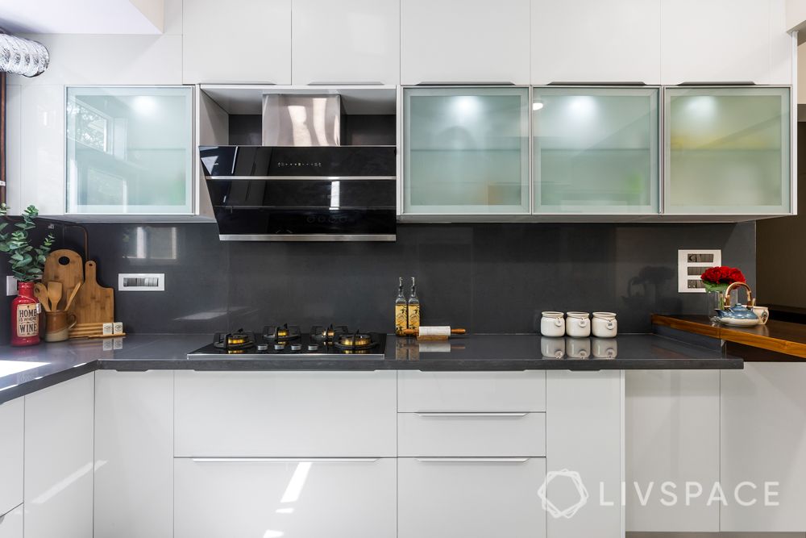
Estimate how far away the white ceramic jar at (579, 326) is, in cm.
201.8
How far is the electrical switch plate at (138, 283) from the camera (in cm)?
222.1
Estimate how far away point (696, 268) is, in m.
2.221
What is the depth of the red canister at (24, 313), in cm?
185.5
